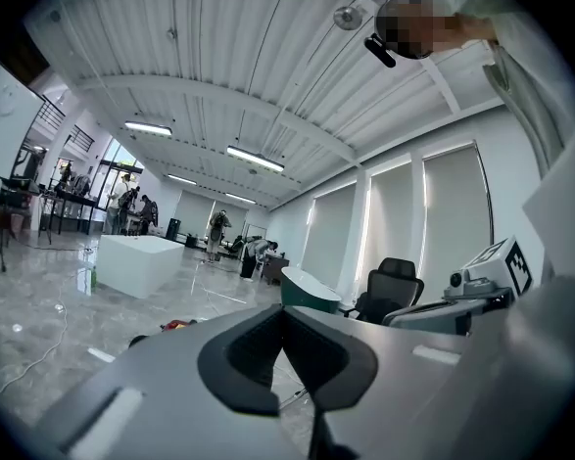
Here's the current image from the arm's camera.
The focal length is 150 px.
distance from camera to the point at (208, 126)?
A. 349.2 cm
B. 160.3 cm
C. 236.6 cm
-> C
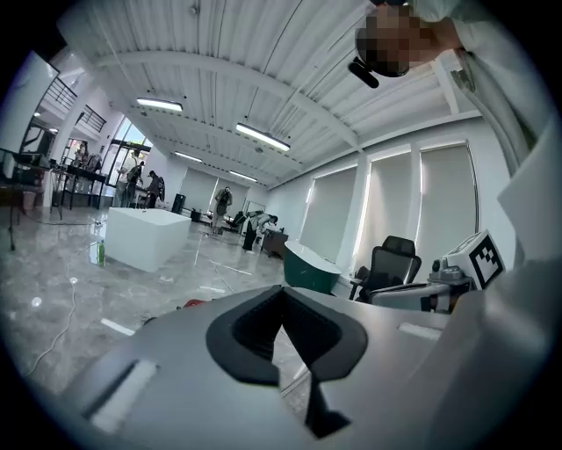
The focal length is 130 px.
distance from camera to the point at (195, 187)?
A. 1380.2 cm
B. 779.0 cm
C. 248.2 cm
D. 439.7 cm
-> D
